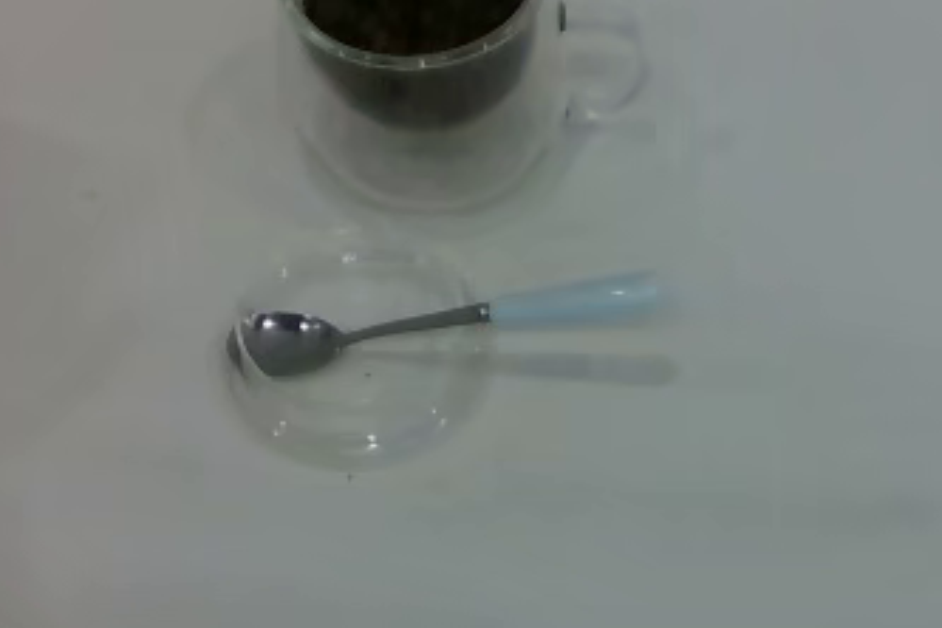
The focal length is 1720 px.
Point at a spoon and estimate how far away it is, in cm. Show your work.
Position in the image: (281, 340)
Opposite edges: (229, 349), (657, 304)
Size in the image = sqrt((657 - 229)**2 + (349 - 304)**2) = 430 px
Real size ~ 14.6 cm
Depth = focal length * real size / size in the image = 1720 * 14.6 / 430 = 58.4 cm
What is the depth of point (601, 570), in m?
0.540
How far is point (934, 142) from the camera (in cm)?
63.5
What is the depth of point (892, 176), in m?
0.626
